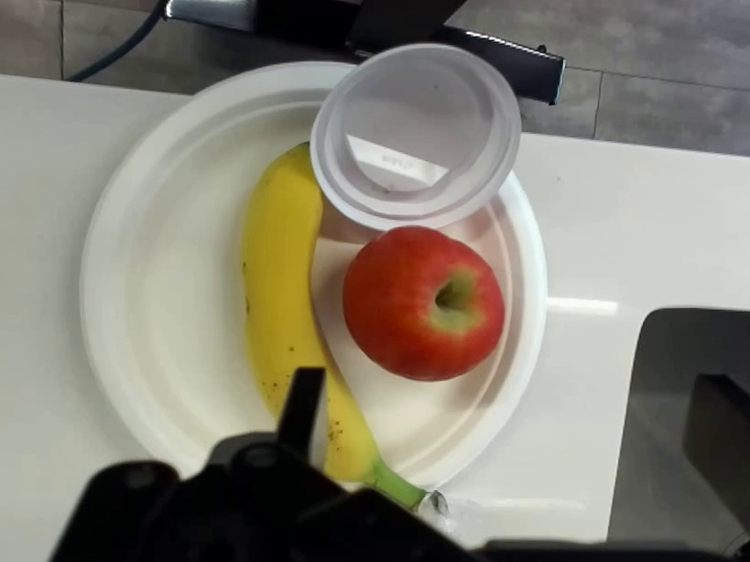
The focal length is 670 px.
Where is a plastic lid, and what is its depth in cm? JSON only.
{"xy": [416, 129], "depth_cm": 31.2}
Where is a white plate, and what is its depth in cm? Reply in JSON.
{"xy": [159, 266], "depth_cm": 32.5}
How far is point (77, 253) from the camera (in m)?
0.321
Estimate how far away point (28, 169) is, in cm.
31.2
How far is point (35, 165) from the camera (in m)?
0.312
